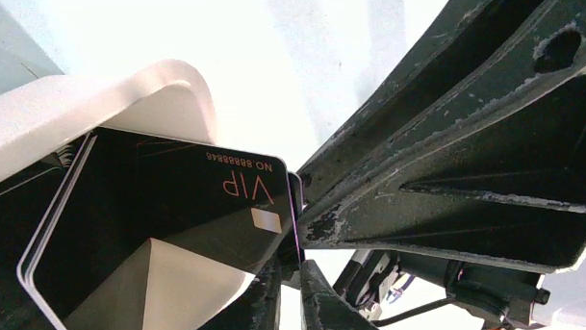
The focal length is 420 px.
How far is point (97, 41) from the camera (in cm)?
15.1
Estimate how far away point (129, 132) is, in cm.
13.7
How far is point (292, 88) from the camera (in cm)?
24.6
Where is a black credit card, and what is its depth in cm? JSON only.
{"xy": [198, 196], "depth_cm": 14.7}
